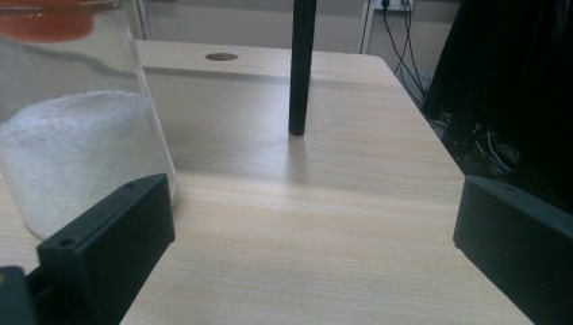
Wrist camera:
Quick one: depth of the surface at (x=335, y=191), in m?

About 0.186 m from the camera.

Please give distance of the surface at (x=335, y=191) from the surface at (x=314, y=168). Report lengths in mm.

28 mm or so.

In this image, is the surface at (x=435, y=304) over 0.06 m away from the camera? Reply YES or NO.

YES

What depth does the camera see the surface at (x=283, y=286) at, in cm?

Close to 12.8 cm.

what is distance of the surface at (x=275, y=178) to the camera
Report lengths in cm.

Maybe 19.6 cm.

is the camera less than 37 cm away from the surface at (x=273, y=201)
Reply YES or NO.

YES

